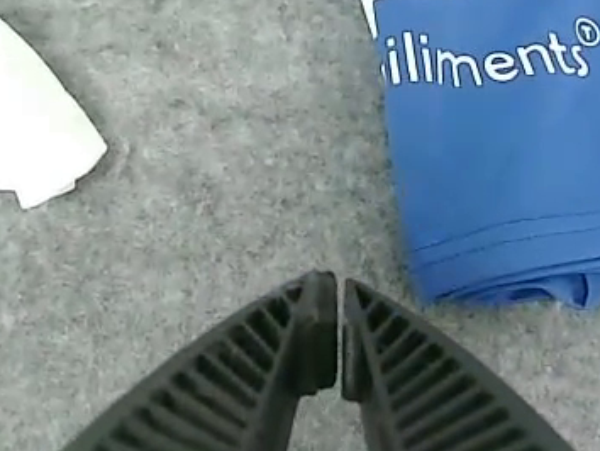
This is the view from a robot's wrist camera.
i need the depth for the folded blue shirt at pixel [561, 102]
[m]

0.270

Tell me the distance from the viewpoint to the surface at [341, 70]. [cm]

29.3

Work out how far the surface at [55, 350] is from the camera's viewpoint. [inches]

9.6

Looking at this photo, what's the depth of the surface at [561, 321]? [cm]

26.8

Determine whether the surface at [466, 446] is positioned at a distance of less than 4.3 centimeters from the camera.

Nope.

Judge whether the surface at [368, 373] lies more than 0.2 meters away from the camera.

Nope.

